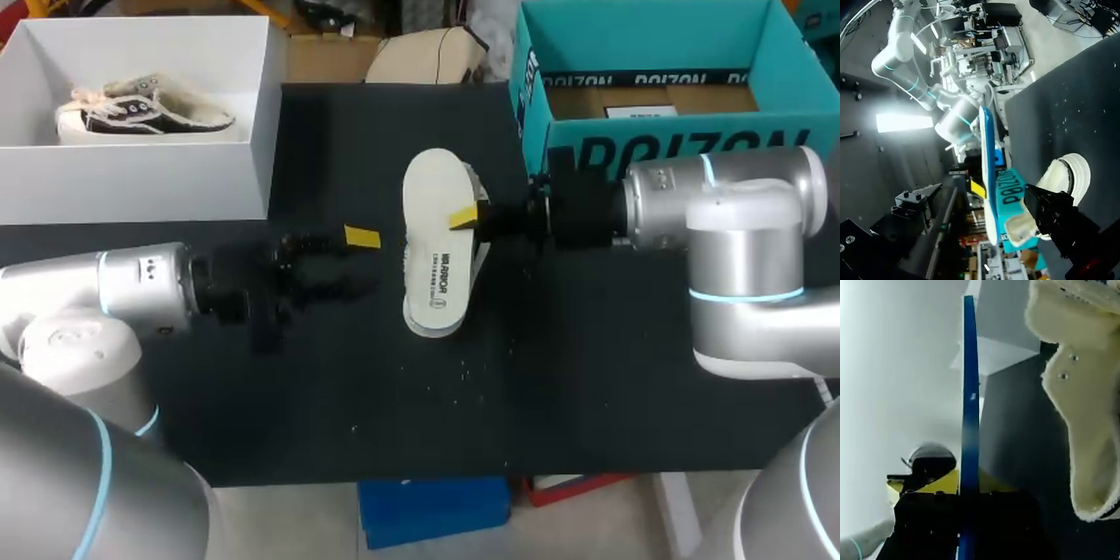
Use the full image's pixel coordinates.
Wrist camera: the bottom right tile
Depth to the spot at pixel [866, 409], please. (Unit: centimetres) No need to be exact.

Roughly 142 cm.

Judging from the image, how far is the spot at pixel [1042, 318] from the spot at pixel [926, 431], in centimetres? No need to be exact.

Roughly 149 cm.

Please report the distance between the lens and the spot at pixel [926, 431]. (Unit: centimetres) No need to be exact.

Roughly 155 cm.

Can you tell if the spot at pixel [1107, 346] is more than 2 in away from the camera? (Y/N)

Y.

